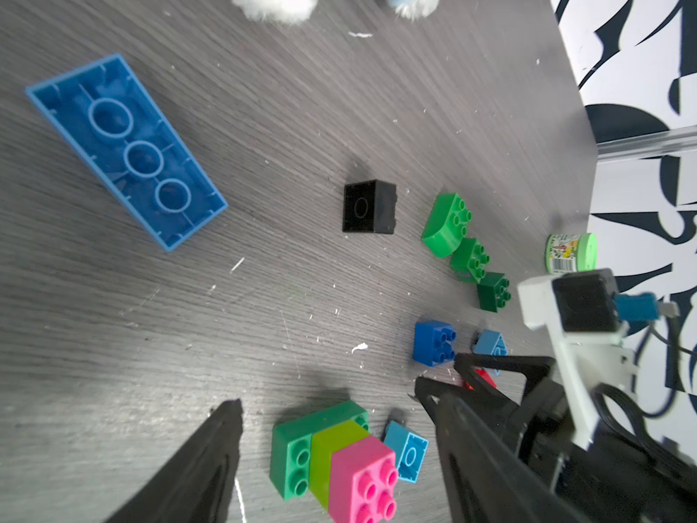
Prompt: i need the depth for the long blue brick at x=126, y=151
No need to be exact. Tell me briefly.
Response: The long blue brick at x=126, y=151 sits about 105 millimeters away.

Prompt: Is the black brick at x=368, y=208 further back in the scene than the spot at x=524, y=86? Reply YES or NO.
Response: NO

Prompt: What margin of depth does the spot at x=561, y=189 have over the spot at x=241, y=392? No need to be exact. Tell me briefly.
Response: Around 367 millimeters deeper.

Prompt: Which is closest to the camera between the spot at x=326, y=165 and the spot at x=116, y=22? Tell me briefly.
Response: The nearer one is the spot at x=116, y=22.

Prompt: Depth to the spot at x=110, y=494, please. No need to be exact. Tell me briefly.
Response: It's roughly 128 millimeters from the lens.

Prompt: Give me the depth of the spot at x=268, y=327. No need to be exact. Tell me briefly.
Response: I'd estimate 173 millimeters.

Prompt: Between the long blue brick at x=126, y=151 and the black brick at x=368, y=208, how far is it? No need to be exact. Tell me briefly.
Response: Straight line: 127 millimeters.

